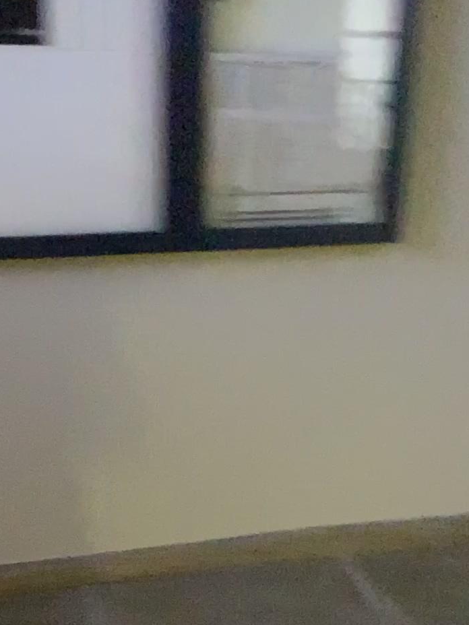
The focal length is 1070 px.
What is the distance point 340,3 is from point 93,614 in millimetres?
1539

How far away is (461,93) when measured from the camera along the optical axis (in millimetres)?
2593

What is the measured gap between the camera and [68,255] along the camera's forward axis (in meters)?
2.44

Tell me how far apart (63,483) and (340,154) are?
1.04 meters

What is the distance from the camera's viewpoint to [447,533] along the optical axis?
115 inches

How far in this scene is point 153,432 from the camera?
8.70 feet

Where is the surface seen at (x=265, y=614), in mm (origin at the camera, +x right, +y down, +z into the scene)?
(75, 734, 2578)

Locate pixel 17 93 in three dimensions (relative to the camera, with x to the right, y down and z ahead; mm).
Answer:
(-465, -467, 2305)

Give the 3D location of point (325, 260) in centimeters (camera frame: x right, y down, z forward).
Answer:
(22, -13, 263)

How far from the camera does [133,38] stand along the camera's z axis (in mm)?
2313

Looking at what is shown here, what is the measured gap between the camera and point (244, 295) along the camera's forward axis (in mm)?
2607

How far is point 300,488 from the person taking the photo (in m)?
2.82

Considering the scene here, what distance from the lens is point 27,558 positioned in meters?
2.66

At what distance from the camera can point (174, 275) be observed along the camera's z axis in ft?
8.33
